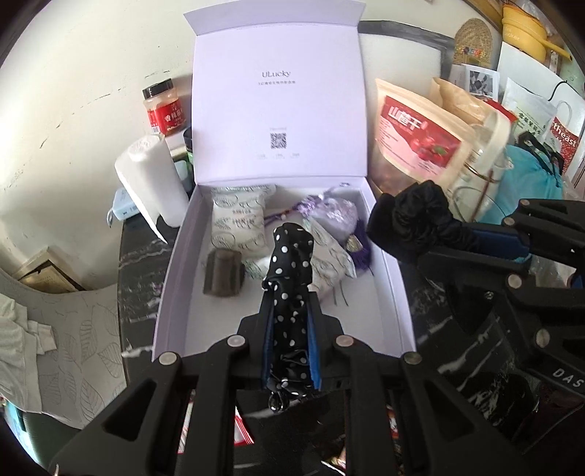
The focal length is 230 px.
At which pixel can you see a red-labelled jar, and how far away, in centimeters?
[165, 107], 34.0 centimeters

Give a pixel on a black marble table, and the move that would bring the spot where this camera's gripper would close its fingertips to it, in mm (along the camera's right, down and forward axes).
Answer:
[139,263], offset (-236, 6, 165)

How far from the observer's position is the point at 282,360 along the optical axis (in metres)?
0.099

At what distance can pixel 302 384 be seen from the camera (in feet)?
0.312

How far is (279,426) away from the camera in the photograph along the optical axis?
175 millimetres

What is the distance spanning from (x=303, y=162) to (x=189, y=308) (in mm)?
240

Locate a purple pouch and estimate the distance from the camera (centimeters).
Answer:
(337, 212), 28.1 centimeters

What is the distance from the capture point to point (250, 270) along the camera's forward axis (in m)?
0.252

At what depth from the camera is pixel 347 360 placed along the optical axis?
0.226 ft

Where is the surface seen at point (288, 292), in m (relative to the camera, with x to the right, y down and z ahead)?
(-0.001, 0.028, 0.111)

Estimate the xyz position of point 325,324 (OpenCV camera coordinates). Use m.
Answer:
(0.015, 0.036, 0.089)

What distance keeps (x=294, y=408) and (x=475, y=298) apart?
206 millimetres

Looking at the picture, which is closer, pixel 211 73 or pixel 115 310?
pixel 211 73

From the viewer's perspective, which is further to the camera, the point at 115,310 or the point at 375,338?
the point at 115,310

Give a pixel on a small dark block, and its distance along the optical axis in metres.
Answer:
(223,272), 0.228 metres

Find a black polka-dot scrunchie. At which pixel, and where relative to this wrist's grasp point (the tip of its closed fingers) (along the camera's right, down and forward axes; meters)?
[291,271], offset (0.001, -0.018, -0.015)

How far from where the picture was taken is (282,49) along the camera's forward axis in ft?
0.656

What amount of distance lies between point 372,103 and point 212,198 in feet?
0.853

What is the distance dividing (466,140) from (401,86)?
124 millimetres

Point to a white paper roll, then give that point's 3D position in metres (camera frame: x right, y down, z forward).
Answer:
(149,182), at (-0.189, -0.074, 0.255)

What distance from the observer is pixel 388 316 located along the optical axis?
22.3 cm

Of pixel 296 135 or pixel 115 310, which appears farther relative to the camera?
pixel 115 310

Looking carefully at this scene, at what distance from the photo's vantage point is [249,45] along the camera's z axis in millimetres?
193
